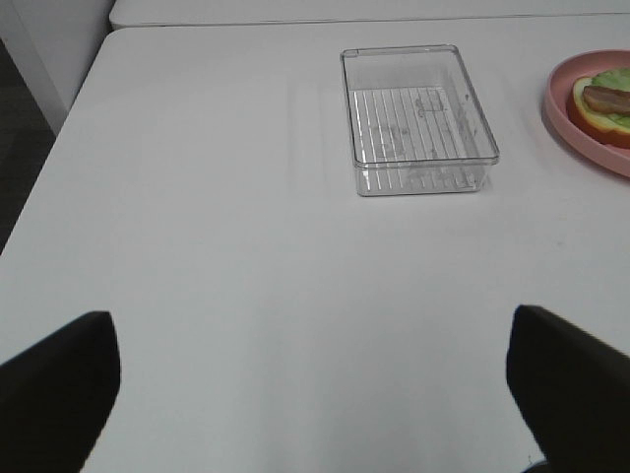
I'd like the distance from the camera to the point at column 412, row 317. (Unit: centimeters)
Roughly 39.3 cm.
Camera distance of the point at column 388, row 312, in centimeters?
About 39.6 cm from the camera.
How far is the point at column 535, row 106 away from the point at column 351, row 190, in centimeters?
They're about 25.1 cm apart.
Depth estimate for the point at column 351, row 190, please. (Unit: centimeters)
It's roughly 48.5 cm from the lens.
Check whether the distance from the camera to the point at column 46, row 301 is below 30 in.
yes
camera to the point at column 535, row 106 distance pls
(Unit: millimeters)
Its depth is about 563 mm.
